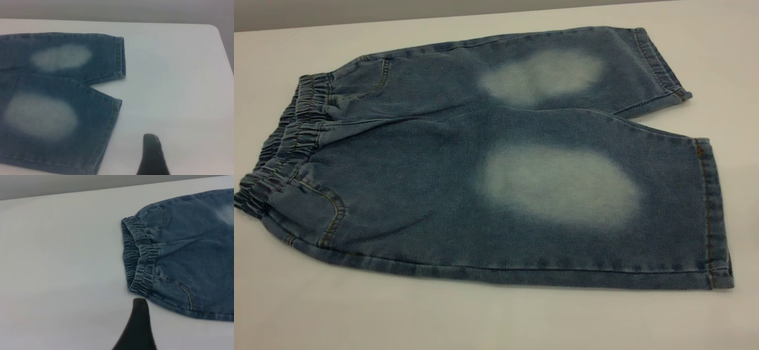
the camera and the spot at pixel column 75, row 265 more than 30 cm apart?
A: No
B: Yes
B
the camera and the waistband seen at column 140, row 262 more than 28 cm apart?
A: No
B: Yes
B
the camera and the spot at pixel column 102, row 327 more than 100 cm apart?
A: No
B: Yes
A
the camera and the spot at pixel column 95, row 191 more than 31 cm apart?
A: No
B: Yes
B
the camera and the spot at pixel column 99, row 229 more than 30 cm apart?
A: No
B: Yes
B
